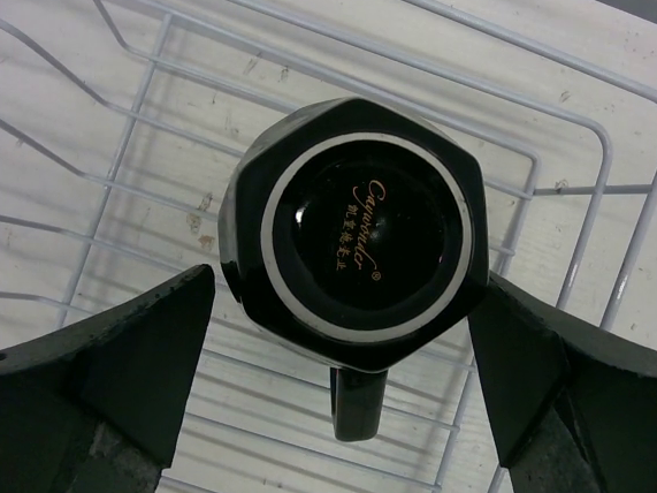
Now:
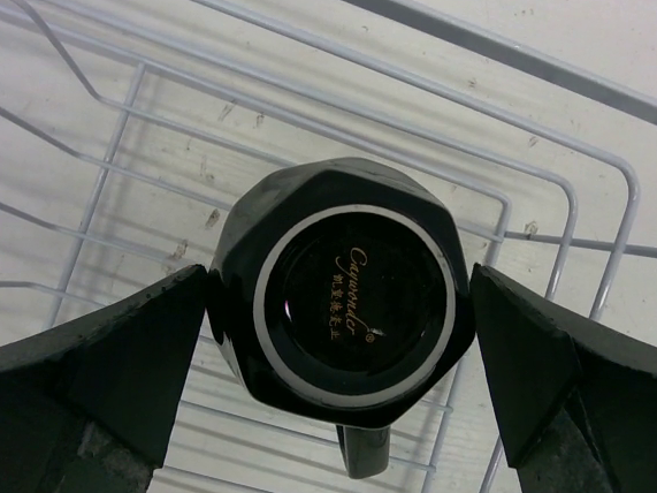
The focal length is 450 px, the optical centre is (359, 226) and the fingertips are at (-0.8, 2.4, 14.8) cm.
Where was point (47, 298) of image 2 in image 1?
[76, 247]
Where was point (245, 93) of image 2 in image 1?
[271, 46]
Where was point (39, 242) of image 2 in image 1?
[68, 195]
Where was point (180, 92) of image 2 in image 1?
[205, 46]
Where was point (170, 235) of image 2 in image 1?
[195, 189]
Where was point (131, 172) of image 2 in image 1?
[158, 122]
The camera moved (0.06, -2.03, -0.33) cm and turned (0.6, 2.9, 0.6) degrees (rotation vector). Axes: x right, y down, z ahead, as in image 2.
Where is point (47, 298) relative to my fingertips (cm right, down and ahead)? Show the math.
Same point in image 1: (76, 247)
Lens distortion: small
With the camera's turn undone = (76, 247) rotated by (-0.6, -2.9, -0.6) degrees = (43, 256)
Shift in y = 256 - 298 = -42 px
Pixels from centre = 256 - 226 = 30 px
Depth = (focal length × move down - pixels from centre × move ahead) / shift = (450 × (-2.03) - 30 × (-0.33)) / (-42) = (-913.5 - (-9.9)) / (-42) = -903.6 / (-42) = 21.5 cm
Right of the camera ≈ -15.1 cm
Down from the camera ≈ 3.5 cm
From the fingertips = (right, down, depth) - fingertips = (-15.1, 3.5, 21.5) - (-0.8, 2.4, 14.8) = (-14.3, 1.1, 6.7) cm
Between the fingers? no
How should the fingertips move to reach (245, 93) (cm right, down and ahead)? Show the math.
Same point in image 1: (271, 46)
Lens distortion: small
With the camera's turn undone = (271, 46) rotated by (-0.6, -2.9, -0.6) degrees = (246, 50)
Shift in y = 50 - 93 = -43 px
Pixels from centre = 50 - 226 = -176 px
Depth = (focal length × move down - pixels from centre × move ahead) / shift = (450 × (-2.03) - (-176) × (-0.33)) / (-43) = (-913.5 - 58.08) / (-43) = -971.58 / (-43) = 22.6 cm
Right of the camera = (x - centre x) × depth / focal length = (245 - 359) × 22.6 / 450 = -5.7 cm
Down from the camera = (y - centre y) × depth / focal length = (93 - 226) × 22.6 / 450 = -6.7 cm
From the fingertips = (right, down, depth) - fingertips = (-5.7, -6.7, 22.6) - (-0.8, 2.4, 14.8) = (-4.9, -9.1, 7.8) cm
Between the fingers? no
